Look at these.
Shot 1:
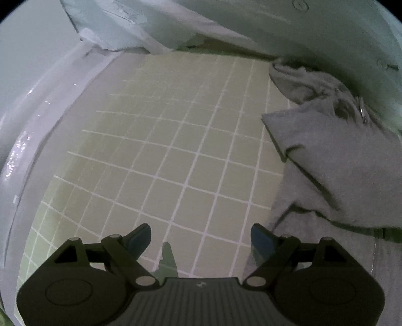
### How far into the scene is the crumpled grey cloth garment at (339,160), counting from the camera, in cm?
20.5 centimetres

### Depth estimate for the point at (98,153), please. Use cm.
24.5 centimetres

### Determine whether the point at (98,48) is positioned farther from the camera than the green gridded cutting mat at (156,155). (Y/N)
Y

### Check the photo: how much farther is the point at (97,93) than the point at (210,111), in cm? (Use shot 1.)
4.3 centimetres

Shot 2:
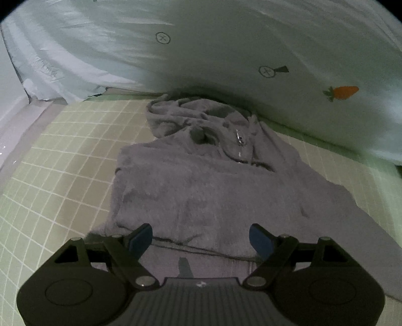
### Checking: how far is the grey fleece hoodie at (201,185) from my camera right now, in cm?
25.7 centimetres

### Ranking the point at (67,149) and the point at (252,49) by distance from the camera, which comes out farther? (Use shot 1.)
the point at (252,49)

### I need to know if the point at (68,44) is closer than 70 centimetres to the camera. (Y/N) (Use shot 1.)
Y

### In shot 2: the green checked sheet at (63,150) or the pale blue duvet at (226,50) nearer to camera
the pale blue duvet

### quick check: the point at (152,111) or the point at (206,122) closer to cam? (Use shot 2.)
the point at (206,122)

